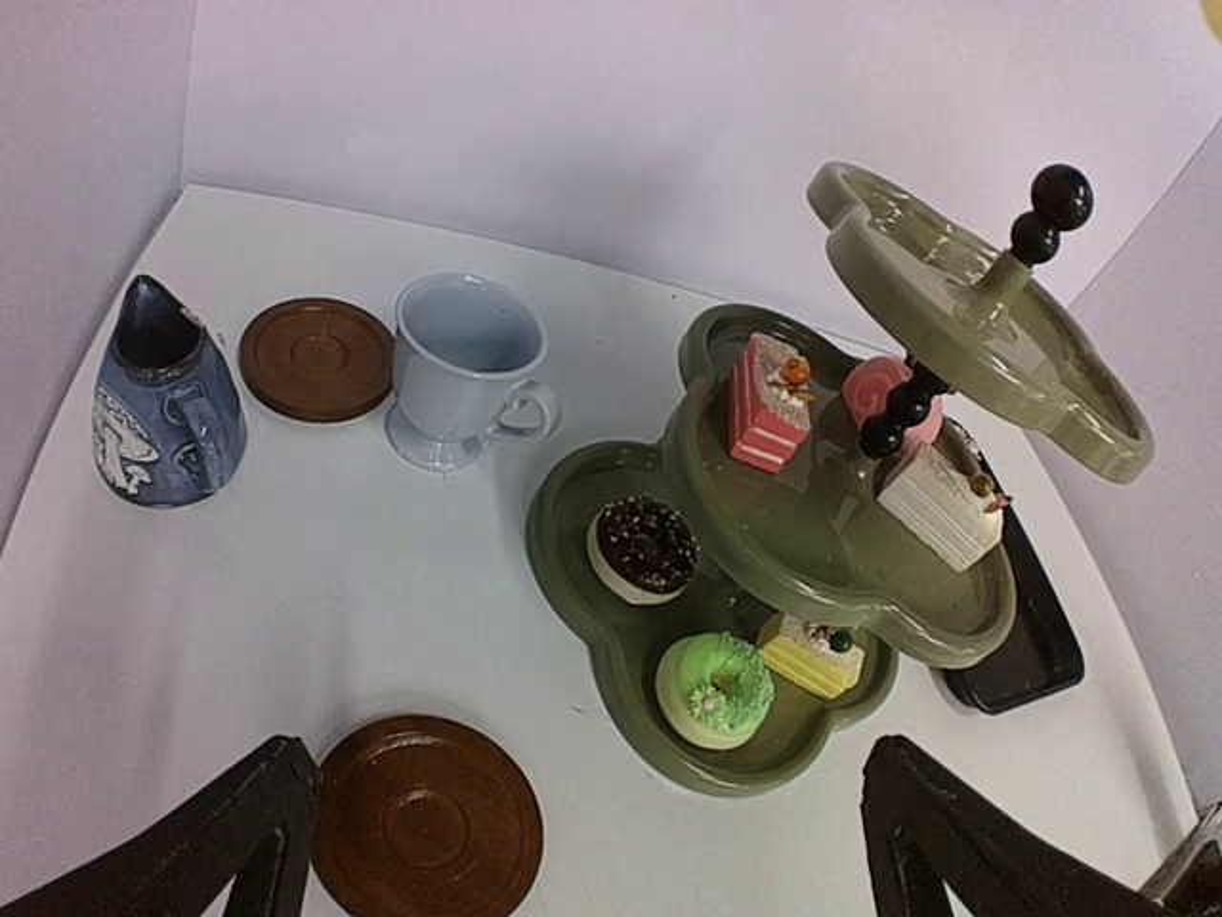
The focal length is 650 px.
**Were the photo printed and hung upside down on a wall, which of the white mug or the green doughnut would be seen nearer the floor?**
the white mug

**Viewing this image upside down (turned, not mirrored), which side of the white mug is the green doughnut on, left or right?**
left

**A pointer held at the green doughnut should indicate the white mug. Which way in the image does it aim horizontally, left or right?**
left

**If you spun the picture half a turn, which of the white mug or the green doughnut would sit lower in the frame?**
the white mug

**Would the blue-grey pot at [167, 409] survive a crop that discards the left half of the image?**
no

